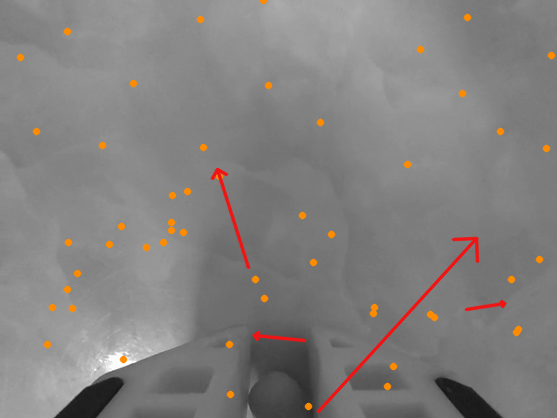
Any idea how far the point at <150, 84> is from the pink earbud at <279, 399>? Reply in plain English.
About 0.086 m, straight-line.
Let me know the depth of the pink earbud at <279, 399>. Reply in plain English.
It's 0.086 m away.
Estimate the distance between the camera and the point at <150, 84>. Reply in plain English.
About 0.086 m.
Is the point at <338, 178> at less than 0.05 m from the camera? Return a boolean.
False
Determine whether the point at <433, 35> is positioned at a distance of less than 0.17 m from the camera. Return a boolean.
True
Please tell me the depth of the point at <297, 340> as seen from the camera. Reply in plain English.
Depth: 0.094 m.
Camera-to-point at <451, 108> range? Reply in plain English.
It's 0.088 m away.
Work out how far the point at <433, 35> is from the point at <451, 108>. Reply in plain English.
approx 0.019 m
